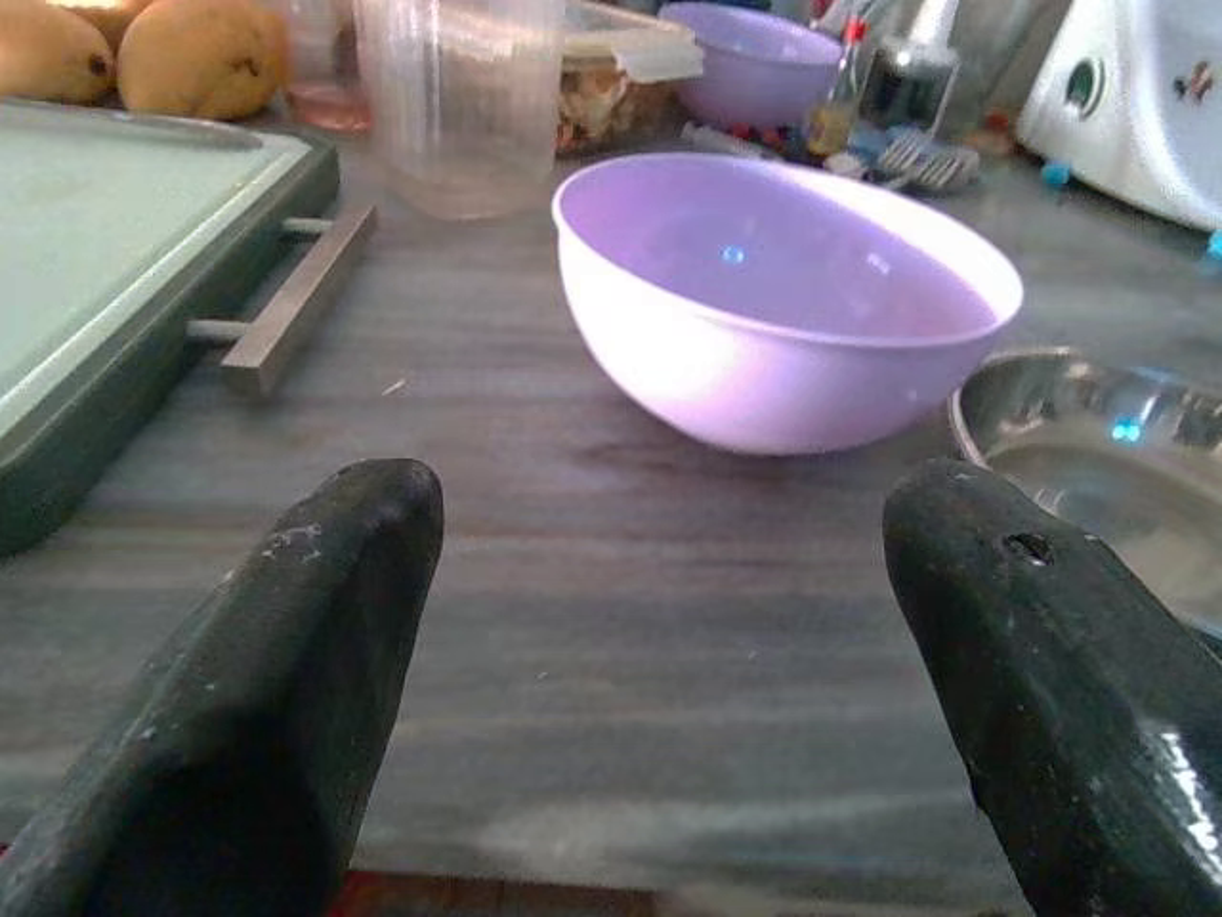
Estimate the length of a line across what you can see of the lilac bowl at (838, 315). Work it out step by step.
Real span ≈ 11.6 cm
Edge pixels: (562, 285), (1001, 333)
Span in pixels = √((1001 - 562)² + (333 - 285)²) = 442 px
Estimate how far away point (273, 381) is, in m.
0.235
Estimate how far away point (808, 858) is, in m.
0.150
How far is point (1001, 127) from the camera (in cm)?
67.4
